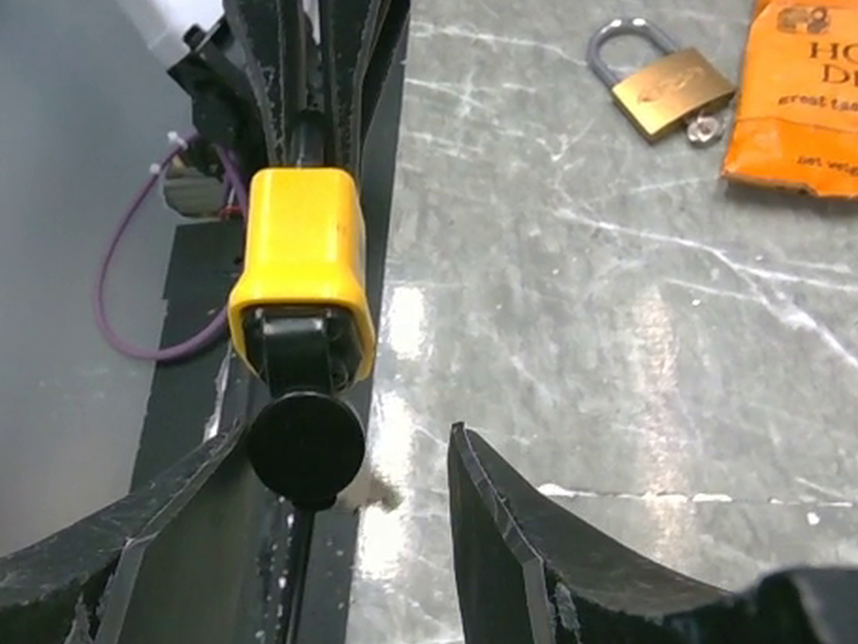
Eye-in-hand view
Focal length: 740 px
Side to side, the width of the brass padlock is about 0.067 m.
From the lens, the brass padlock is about 0.513 m away.
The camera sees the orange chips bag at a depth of 0.469 m.
